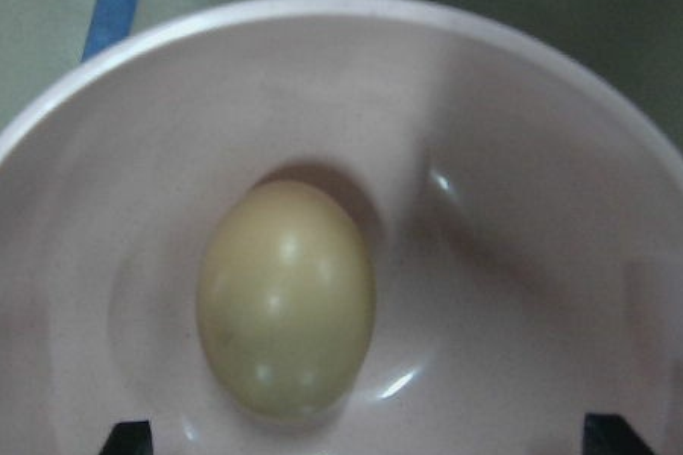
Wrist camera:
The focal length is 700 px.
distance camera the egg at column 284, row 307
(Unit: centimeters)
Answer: 15.6 centimeters
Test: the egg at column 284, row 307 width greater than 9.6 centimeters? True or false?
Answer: False
